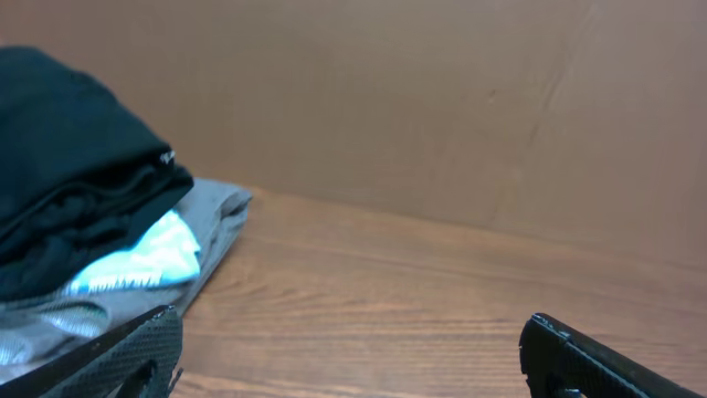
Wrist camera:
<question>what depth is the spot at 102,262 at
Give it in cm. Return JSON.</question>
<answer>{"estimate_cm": 26.9}</answer>
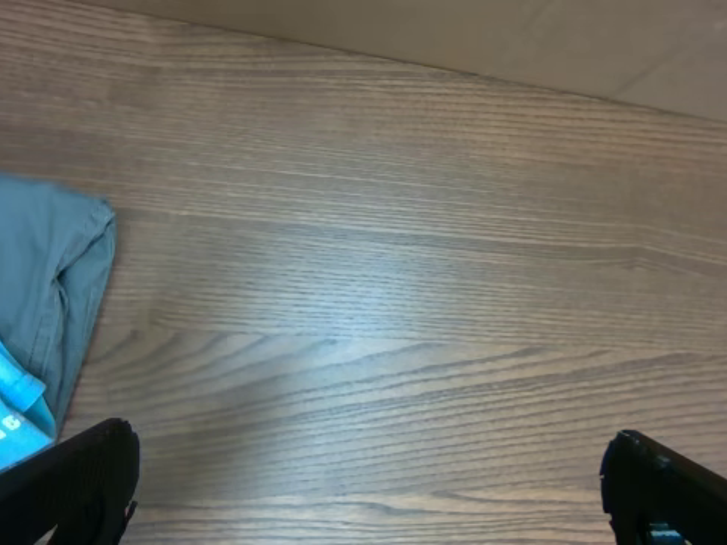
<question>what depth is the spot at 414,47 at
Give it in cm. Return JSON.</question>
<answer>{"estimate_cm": 42.6}</answer>
